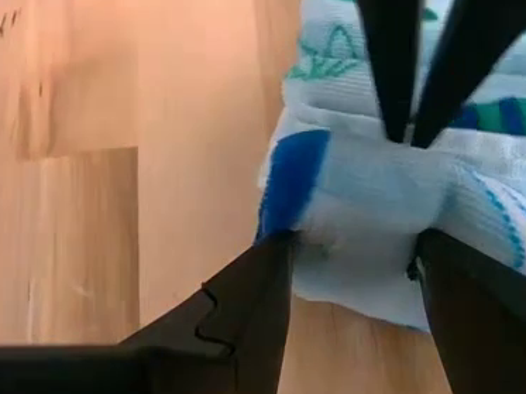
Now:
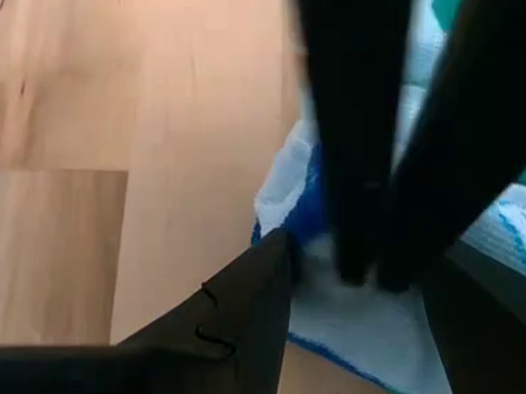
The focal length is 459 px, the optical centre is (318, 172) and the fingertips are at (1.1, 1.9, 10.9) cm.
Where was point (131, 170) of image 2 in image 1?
[140, 146]
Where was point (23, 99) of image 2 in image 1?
[42, 98]
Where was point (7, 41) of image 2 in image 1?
[23, 50]
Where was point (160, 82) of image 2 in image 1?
[154, 70]
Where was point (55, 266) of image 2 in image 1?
[88, 233]
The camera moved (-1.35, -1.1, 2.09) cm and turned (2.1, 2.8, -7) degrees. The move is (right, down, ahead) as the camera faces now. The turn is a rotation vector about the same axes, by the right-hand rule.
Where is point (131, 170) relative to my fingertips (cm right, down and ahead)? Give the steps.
Same point in image 1: (140, 146)
Lens distortion: small
With the camera's turn undone = (140, 146) rotated by (-2.1, -2.8, 7) degrees = (118, 139)
Parallax in y = 139 − 170 = -31 px
Pixels from centre = 139 − 172 = -33 px
Depth = (focal length × move down − pixels from centre × move ahead) ÷ parallax = (459 × (-1.1) − (-33) × 2.09) ÷ (-31) = (-504.9 − (-68.97)) ÷ (-31) = -435.93 ÷ (-31) = 14.1 cm
Right of the camera = (x − centre x) × depth ÷ focal length = (131 − 318) × 14.1 ÷ 459 = -5.7 cm
Down from the camera = (y − centre y) × depth ÷ focal length = (170 − 172) × 14.1 ÷ 459 = -0.1 cm
Offset = (right, down, depth) − fingertips = (-5.7, -0.1, 14.1) − (1.1, 1.9, 10.9) = (-6.8, -2.0, 3.2) cm
Would closing now pinch that exact spot? no
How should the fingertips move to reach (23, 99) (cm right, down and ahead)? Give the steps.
Same point in image 1: (42, 98)
Lens distortion: small
With the camera's turn undone = (42, 98) rotated by (-2.1, -2.8, 7) degrees = (23, 78)
Parallax in y = 78 − 99 = -21 px
Pixels from centre = 78 − 172 = -94 px
Depth = (focal length × move down − pixels from centre × move ahead) ÷ parallax = (459 × (-1.1) − (-94) × 2.09) ÷ (-21) = (-504.9 − (-196.46)) ÷ (-21) = -308.44 ÷ (-21) = 14.7 cm
Right of the camera ≈ -9.6 cm
Down from the camera ≈ -2.4 cm
Offset = (right, down, depth) − fingertips = (-9.6, -2.4, 14.7) − (1.1, 1.9, 10.9) = (-10.7, -4.3, 3.8) cm
Would closing now pinch that exact spot? no
